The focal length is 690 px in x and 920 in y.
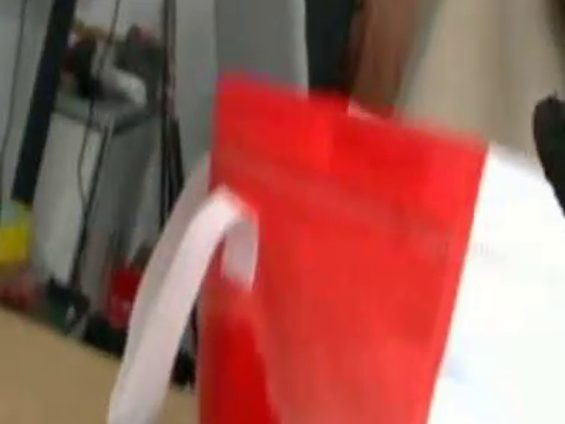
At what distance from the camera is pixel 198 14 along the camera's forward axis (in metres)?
2.684

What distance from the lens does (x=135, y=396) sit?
0.276m

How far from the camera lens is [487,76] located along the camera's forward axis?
2.934 feet

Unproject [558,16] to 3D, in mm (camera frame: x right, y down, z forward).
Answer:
(329, -179, 859)

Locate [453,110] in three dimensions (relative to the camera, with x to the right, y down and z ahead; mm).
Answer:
(214, -100, 906)

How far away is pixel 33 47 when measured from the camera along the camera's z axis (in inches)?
51.45

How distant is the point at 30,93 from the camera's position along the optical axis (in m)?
1.345

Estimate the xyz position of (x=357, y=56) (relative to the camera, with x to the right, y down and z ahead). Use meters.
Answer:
(0.205, -0.332, 1.957)

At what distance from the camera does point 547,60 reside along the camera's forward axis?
865 millimetres

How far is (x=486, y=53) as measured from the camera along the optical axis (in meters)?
0.893

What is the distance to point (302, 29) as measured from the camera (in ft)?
5.193

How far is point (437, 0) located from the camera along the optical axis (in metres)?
0.938
